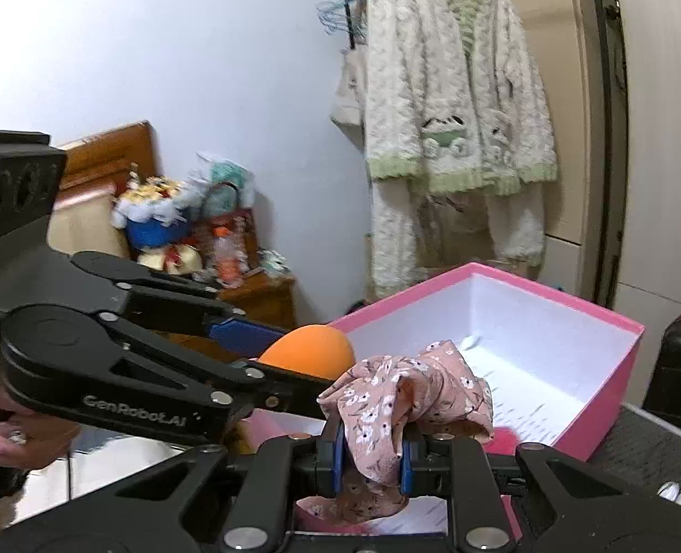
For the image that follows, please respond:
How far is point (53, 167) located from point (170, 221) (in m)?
1.040

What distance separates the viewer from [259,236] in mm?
1507

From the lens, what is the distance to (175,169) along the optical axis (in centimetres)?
129.5

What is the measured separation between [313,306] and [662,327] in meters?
1.285

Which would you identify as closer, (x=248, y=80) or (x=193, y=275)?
(x=193, y=275)

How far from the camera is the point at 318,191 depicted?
1560mm

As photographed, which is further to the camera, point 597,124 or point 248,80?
point 248,80

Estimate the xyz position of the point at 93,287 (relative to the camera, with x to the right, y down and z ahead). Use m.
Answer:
(-0.115, 0.001, 0.166)

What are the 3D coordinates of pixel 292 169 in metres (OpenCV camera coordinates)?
(-0.181, -0.402, 1.487)

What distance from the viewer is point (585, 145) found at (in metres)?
0.996

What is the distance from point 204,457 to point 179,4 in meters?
1.519

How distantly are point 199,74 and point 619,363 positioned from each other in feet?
4.660

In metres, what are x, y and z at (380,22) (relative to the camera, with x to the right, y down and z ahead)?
(0.084, -0.620, 0.851)

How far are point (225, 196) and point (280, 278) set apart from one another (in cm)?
35.4

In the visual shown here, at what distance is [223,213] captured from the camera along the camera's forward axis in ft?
4.256

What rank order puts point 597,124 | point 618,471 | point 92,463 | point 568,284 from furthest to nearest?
point 568,284 > point 597,124 > point 92,463 > point 618,471

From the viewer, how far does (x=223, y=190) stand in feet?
4.182

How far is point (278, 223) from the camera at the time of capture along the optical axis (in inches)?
60.17

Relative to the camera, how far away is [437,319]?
42.3cm

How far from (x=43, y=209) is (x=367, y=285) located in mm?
1504

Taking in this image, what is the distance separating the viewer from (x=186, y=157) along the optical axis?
1.300 meters

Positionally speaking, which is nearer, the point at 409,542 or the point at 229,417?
the point at 409,542

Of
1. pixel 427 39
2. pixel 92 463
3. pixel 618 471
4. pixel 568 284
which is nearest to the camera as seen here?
pixel 618 471
